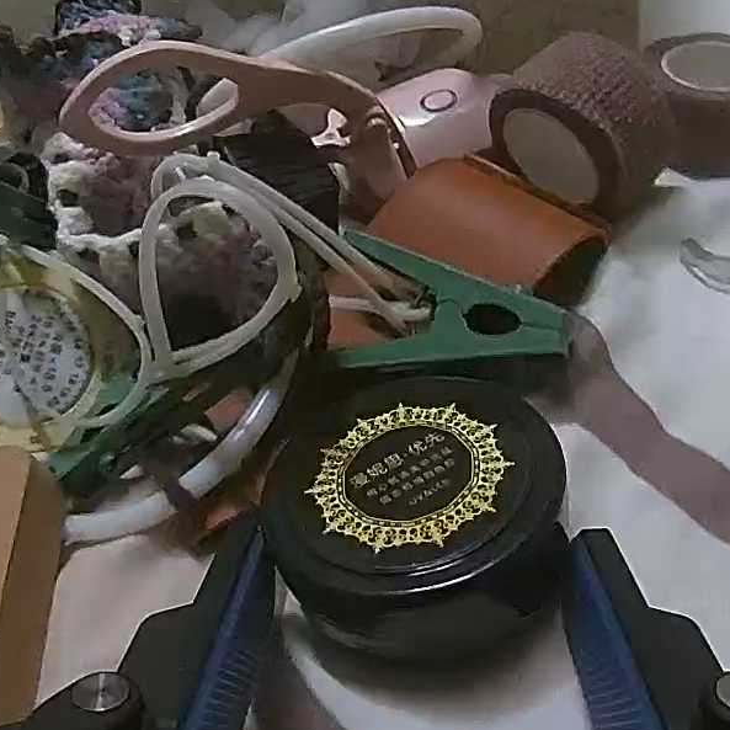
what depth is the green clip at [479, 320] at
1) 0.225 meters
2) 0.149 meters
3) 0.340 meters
2) 0.149 meters
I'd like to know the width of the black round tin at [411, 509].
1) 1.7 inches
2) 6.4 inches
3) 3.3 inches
1) 1.7 inches
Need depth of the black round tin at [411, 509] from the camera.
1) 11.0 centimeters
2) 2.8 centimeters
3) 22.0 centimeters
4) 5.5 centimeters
1) 11.0 centimeters
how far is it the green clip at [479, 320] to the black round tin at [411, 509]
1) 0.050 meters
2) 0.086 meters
1) 0.050 meters
